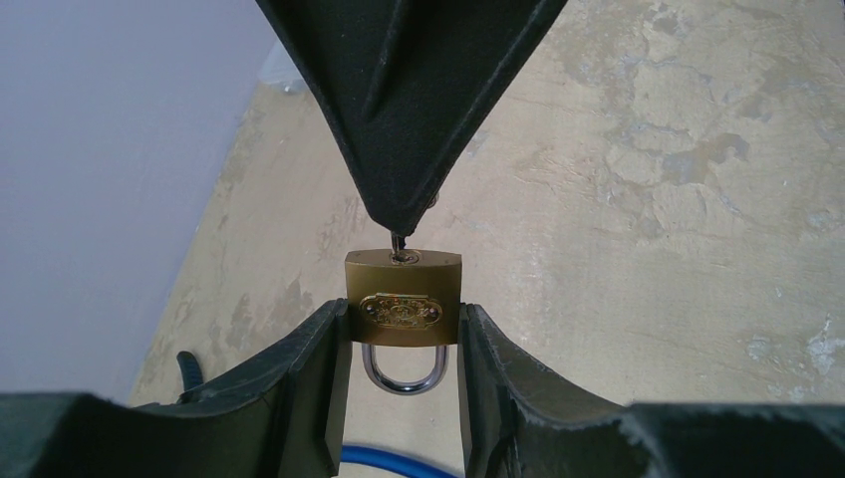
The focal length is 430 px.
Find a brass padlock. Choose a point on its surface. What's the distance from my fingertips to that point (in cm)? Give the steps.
Where the fingertips would meet: pixel (405, 313), depth ≈ 14.8 cm
Brass padlock: pixel (403, 284), depth ≈ 13.2 cm
Ahead = object depth - fingertip depth = 13.2 - 14.8 = -1.6 cm
Right of the fingertips ≈ 0.0 cm
Down from the fingertips ≈ -1.2 cm
Straight-line distance = √(ahead² + right² + down²) = √((-1.6)² + 0.0² + (-1.2)²) = 2.0 cm
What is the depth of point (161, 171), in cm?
59.5
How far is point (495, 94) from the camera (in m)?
0.086
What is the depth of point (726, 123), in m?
0.269
